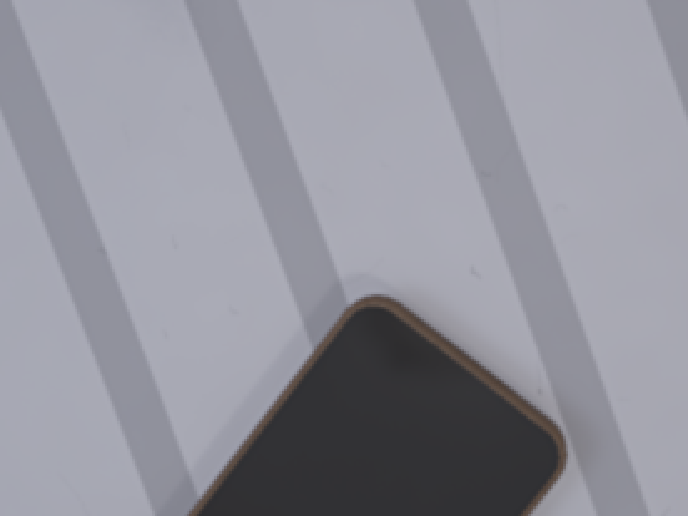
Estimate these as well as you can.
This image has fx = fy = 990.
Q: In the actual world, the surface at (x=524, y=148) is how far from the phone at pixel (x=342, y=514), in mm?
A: 109mm.
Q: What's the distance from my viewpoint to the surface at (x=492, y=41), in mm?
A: 259mm.
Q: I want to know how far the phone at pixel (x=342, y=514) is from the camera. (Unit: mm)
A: 270mm.
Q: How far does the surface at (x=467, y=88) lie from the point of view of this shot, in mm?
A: 261mm.
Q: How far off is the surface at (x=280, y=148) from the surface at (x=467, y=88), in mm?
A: 53mm.
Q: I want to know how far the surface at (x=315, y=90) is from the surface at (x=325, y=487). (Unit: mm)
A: 106mm.
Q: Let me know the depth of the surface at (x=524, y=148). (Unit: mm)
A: 260mm.
